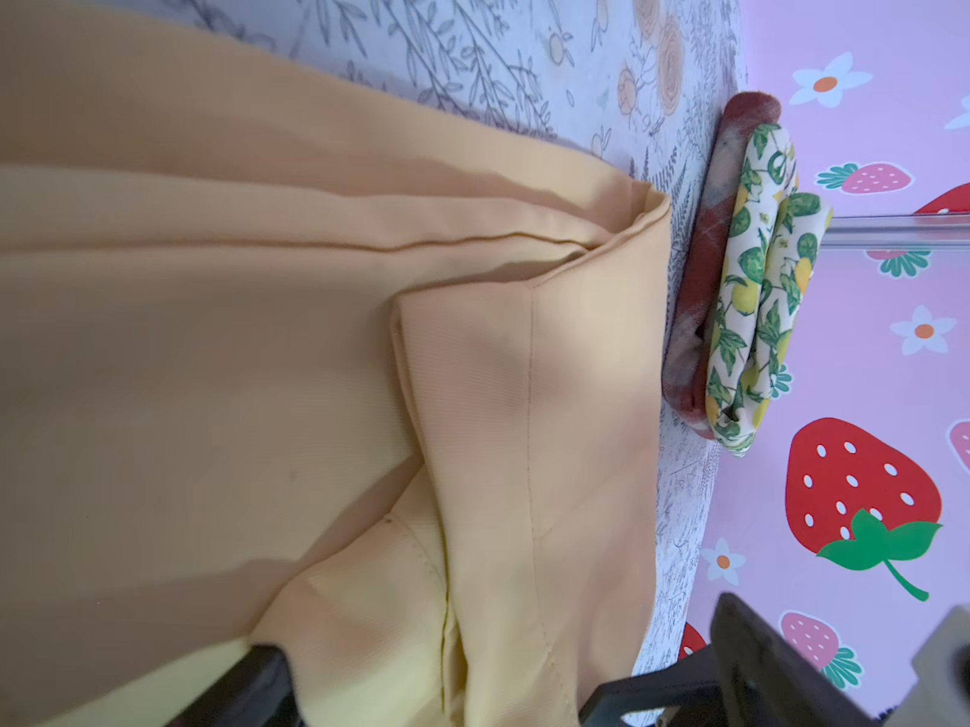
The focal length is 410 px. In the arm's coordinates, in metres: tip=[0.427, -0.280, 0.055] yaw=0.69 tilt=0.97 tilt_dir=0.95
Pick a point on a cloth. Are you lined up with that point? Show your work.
Cloth: pixel (755, 108)
Where the gripper would land if lowered straight down: (455, 579)
Error right in the image ≈ 0.278 m
Error up in the image ≈ 0.171 m
Image right, in the arm's axes = (cos(yaw), sin(yaw)) = (cos(0.69), sin(0.69)) = (0.771, 0.637)
Image up, in the arm's axes = (-sin(yaw), cos(yaw)) = (-0.637, 0.771)
Move = error right · image right + error up · image up = 0.278 · (0.771, 0.637) + 0.171 · (-0.637, 0.771) = (0.105, 0.309) m
New position = tip + move = (0.427, -0.280) + (0.105, 0.309) = (0.532, 0.029) m
Length of the move = √(0.105² + 0.309²) = 0.326 m
Lined up (within 0.02 m)? 0.326 ≥ 0.02, so no
